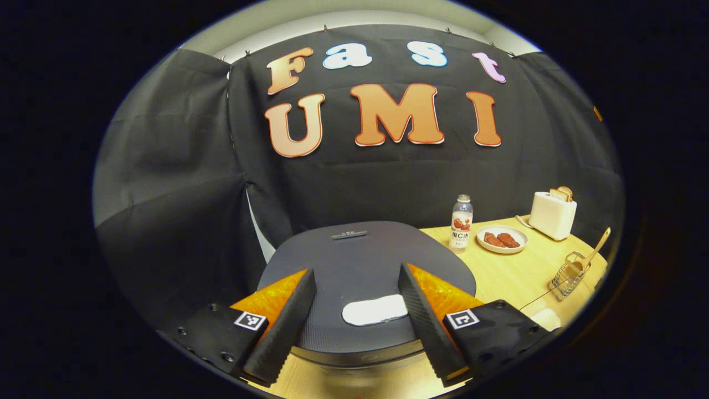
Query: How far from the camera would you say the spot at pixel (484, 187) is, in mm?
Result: I'd say 613 mm.
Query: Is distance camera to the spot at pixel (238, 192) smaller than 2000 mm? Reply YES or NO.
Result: YES
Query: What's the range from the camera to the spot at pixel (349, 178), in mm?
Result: About 666 mm from the camera.
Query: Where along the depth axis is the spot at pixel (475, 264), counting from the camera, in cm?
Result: The spot at pixel (475, 264) sits about 37.4 cm away.
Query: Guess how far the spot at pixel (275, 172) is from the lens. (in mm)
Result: The camera is 732 mm from the spot at pixel (275, 172).
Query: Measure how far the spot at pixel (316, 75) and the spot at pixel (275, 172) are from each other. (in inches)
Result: approx 20.4 in
